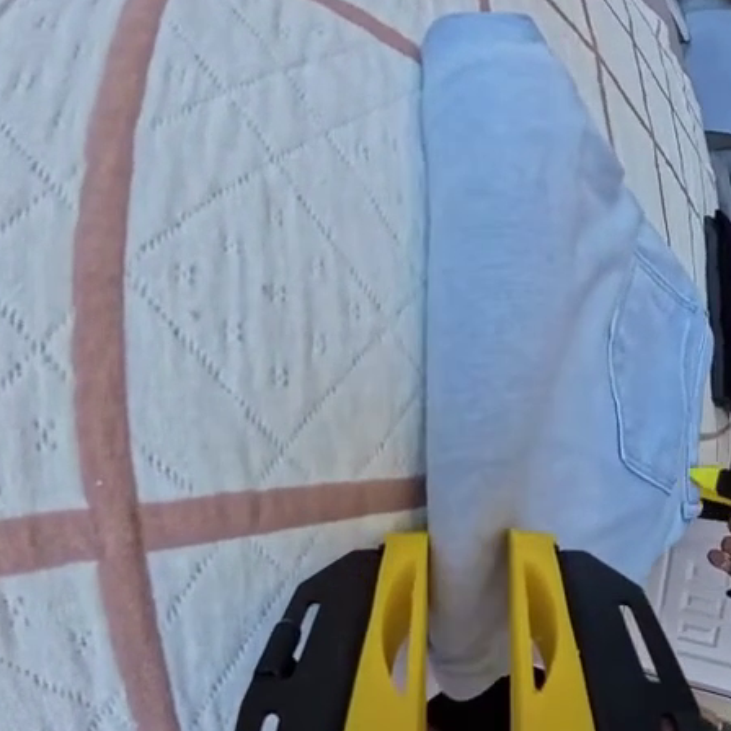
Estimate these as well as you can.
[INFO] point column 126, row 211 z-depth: 0.111m.
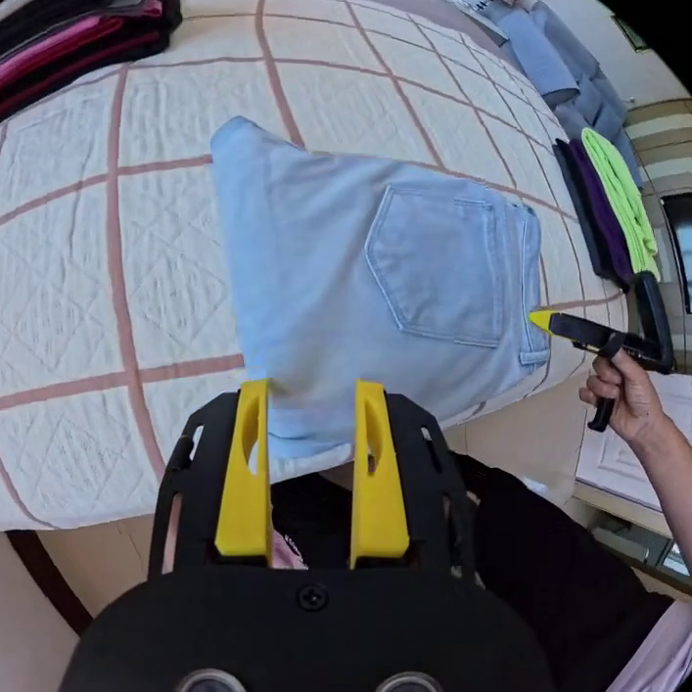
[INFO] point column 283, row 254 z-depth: 0.200m.
